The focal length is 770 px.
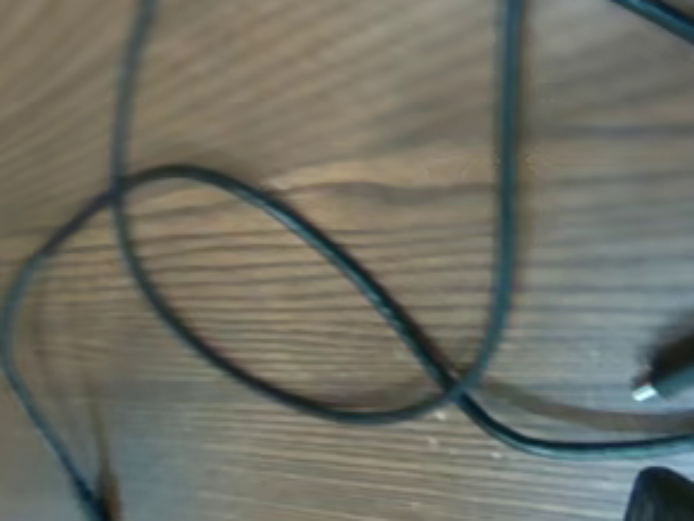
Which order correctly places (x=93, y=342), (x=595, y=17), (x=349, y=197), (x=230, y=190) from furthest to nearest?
(x=93, y=342), (x=230, y=190), (x=349, y=197), (x=595, y=17)

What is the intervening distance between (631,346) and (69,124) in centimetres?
20.9

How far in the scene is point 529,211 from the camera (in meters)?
0.215

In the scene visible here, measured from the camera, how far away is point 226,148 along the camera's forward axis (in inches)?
10.05

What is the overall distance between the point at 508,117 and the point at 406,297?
6.4 cm

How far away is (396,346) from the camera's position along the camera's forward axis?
250 mm

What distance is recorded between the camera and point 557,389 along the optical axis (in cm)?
22.9

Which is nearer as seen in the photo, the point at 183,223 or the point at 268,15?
the point at 268,15

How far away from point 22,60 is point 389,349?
0.181 meters

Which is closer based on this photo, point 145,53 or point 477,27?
point 477,27

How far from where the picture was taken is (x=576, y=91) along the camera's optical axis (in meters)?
0.199

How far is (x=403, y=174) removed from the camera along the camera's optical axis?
22.9 centimetres

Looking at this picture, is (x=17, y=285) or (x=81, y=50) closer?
(x=81, y=50)

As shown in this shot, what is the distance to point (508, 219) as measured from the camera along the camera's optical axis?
0.716 feet

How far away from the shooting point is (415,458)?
26.2cm

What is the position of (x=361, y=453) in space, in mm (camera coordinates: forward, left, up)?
(272, -4, -66)

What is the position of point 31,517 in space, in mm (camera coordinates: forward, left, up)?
(395, 167, -136)

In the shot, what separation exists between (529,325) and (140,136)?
0.148 meters

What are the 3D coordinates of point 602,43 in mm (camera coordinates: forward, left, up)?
(193, -61, 53)

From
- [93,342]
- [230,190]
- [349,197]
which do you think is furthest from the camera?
[93,342]

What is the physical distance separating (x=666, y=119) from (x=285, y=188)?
0.112 m

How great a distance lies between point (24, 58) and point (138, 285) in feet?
0.329

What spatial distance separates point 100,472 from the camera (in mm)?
350
